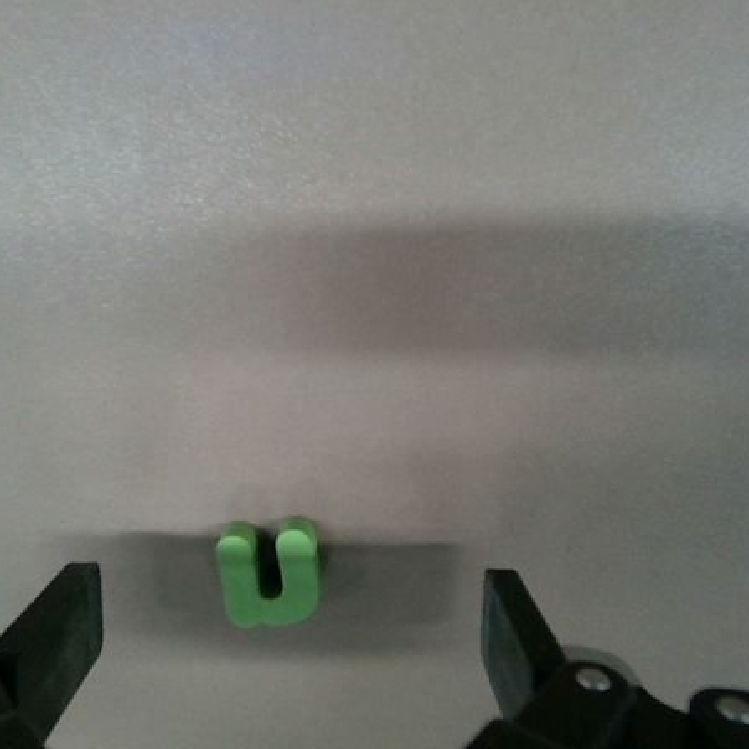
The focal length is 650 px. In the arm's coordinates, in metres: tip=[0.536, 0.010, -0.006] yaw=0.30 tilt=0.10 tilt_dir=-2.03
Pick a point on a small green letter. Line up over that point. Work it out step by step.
Small green letter: pixel (297, 578)
Going straight down, the gripper lands at: (292, 599)
Error right in the picture: about 0.002 m
Error up in the picture: about 0.009 m
Picture right, in the arm's axes = (cos(yaw), sin(yaw)) = (cos(0.30), sin(0.30)) = (0.955, 0.296)
Picture up, in the arm's axes = (-sin(yaw), cos(yaw)) = (-0.296, 0.955)
Move = error right * picture right + error up * picture up = 0.002 * (0.955, 0.296) + 0.009 * (-0.296, 0.955) = (-0.001, 0.009) m
Goal = tip + move = (0.536, 0.010) + (-0.001, 0.009) = (0.535, 0.019) m
Distance to move = sqrt((-0.001)^2 + 0.009^2) = 0.009 m
Lined up to begin with (within 0.02 m)? 0.009 < 0.02, so yes
